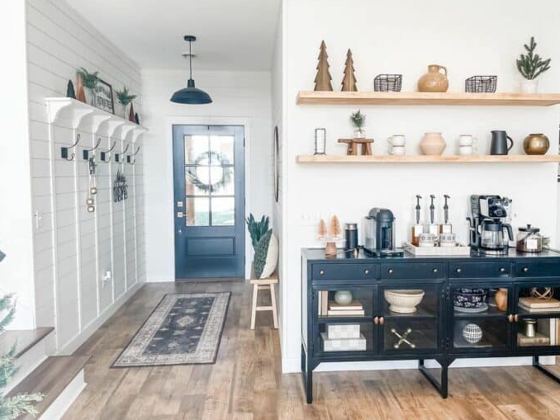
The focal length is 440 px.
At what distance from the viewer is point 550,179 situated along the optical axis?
10.7 feet

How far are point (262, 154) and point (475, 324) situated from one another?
148 inches

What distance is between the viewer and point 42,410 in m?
2.47

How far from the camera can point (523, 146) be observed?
3.17 m

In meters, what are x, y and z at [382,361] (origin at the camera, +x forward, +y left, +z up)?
(3.02, -0.71, -1.04)

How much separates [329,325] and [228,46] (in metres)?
3.27

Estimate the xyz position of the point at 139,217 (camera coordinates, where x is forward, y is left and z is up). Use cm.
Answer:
(566, 179, -9)

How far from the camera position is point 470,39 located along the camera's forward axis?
10.4ft

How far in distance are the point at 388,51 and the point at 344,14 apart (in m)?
0.41

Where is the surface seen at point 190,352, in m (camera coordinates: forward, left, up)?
(3.58, 0.72, -1.15)

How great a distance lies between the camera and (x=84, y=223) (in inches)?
154

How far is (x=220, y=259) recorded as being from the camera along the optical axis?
603 centimetres

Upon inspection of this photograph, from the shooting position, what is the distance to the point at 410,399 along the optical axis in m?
2.81

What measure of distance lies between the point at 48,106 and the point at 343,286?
242 cm

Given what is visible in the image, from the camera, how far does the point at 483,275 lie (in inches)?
110

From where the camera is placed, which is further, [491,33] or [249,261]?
[249,261]

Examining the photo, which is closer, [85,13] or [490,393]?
[490,393]

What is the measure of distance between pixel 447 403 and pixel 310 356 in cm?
92

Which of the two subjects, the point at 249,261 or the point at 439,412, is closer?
the point at 439,412

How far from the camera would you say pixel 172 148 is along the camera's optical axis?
19.3 feet

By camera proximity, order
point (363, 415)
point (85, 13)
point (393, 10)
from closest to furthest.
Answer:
point (363, 415) → point (393, 10) → point (85, 13)

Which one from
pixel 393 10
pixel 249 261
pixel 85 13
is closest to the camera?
pixel 393 10

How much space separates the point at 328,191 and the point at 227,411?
1589 mm
